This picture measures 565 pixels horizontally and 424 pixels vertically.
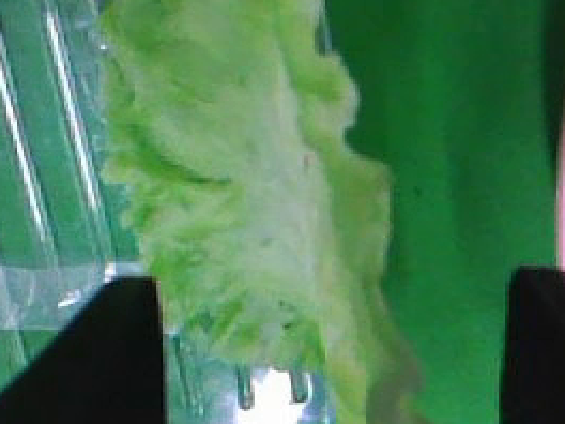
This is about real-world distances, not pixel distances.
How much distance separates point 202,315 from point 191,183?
3.0 cm

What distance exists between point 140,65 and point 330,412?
0.277ft

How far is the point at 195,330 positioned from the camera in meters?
0.215

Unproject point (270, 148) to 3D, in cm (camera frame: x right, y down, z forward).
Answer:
(-0.2, -1.1, 18.7)

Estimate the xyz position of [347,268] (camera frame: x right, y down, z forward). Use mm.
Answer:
(7, 6, 115)

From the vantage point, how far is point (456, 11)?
0.622ft

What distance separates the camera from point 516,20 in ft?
0.622

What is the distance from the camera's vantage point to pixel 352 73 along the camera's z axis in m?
0.195

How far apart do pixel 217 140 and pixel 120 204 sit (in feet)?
0.088

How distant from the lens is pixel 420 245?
210mm

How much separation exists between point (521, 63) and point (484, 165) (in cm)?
2.2

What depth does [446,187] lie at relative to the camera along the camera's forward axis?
0.671 feet

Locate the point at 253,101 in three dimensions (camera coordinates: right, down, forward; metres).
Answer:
(-0.005, -0.019, 0.184)

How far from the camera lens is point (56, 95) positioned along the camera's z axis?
0.648 ft

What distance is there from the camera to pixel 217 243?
0.205 meters

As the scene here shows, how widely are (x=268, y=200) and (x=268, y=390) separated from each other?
0.157ft

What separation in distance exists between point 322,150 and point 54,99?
97 millimetres

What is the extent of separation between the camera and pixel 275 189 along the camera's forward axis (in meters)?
0.193
